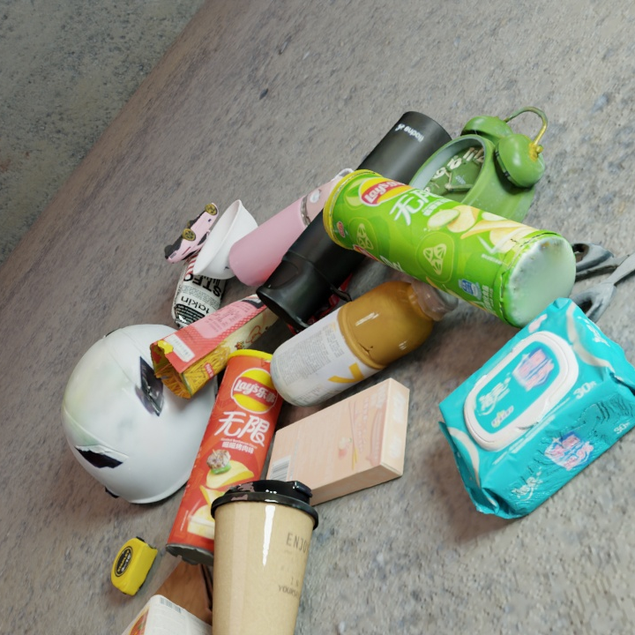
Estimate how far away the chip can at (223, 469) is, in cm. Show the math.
Edges: (265, 353), (196, 564)
True size across the view ≈ 22.3 cm
Size in the image = √((265 − 196)² + (564 − 353)²) = 222 px
Focal length ≈ 810 px
Distance from the camera = focal length × true size / size in the image = 810 × 22.3 / 222 = 81.4 cm
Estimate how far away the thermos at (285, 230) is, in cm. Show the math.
Edges: (345, 168), (251, 287)
True size across the view ≈ 18.3 cm
Size in the image = √((345 − 251)² + (287 − 168)²) = 152 px
Distance from the camera = focal length × true size / size in the image = 810 × 18.3 / 152 = 97.5 cm
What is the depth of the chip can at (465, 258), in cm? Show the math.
Edges: (333, 186), (568, 294)
True size across the view ≈ 20.3 cm
Size in the image = √((568 − 333)² + (294 − 186)²) = 259 px
Distance from the camera = focal length × true size / size in the image = 810 × 20.3 / 259 = 63.5 cm
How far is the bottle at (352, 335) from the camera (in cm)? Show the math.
Edges: (277, 392), (439, 290)
True size across the view ≈ 17.3 cm
Size in the image = √((439 − 277)² + (392 − 290)²) = 191 px
Distance from the camera = focal length × true size / size in the image = 810 × 17.3 / 191 = 73.4 cm
